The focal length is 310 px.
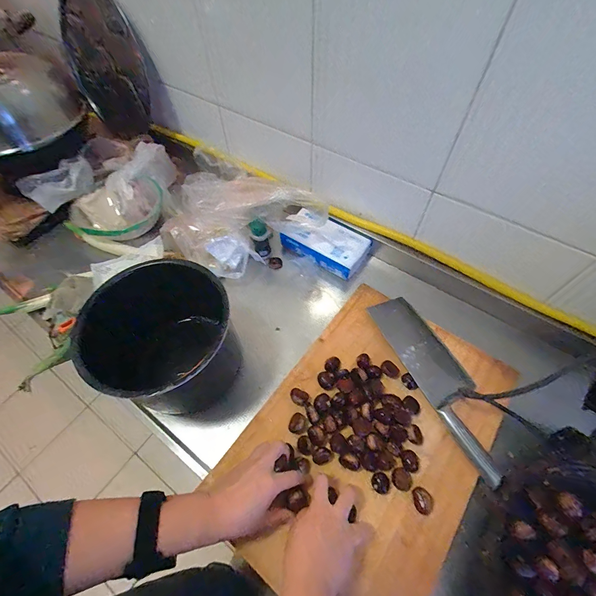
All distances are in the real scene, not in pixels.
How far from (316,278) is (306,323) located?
10.6 cm

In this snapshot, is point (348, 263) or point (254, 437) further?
point (348, 263)

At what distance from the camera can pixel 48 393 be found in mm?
1440

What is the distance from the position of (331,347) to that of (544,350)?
34.0cm

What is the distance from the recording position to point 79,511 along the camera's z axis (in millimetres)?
316

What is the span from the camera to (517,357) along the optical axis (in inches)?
20.73

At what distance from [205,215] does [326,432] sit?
0.446 meters

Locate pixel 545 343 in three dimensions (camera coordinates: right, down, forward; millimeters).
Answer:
(396, 72, 500)

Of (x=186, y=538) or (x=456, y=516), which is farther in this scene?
(x=456, y=516)

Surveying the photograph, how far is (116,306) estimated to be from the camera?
0.450 m

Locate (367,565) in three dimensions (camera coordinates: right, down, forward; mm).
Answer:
(90, 343, 401)

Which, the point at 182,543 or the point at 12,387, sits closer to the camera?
the point at 182,543

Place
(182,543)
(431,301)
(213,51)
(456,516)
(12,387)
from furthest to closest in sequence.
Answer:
1. (12,387)
2. (213,51)
3. (431,301)
4. (456,516)
5. (182,543)

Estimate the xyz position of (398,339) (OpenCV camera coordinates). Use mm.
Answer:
(177, 73, 551)

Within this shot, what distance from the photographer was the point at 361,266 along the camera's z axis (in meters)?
0.690

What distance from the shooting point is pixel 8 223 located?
71.2cm

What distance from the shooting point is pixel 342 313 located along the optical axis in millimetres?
595

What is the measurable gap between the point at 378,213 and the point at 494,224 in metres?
0.202

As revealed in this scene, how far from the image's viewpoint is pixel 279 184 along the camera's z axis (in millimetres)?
550

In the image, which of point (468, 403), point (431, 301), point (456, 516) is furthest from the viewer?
point (431, 301)

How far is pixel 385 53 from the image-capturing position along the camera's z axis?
0.611 meters

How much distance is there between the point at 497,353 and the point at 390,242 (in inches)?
11.00

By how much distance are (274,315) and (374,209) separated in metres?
0.288
